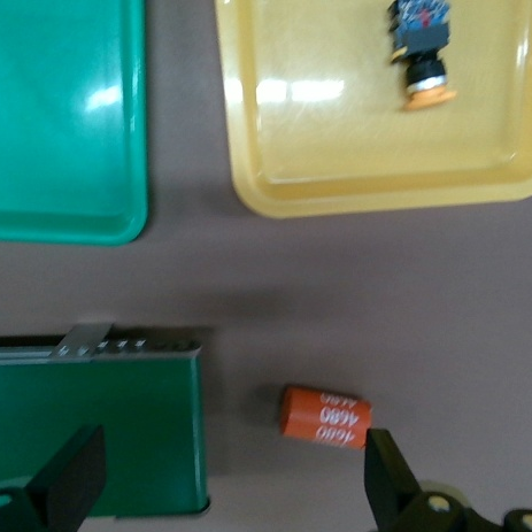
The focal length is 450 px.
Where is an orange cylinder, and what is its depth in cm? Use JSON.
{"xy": [317, 416], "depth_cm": 40.1}
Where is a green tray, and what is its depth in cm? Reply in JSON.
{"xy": [21, 94], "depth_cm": 34.1}
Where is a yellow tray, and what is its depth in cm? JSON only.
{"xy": [325, 143], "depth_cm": 36.6}
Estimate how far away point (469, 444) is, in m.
0.462
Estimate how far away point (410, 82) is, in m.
0.340
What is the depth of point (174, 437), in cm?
36.3
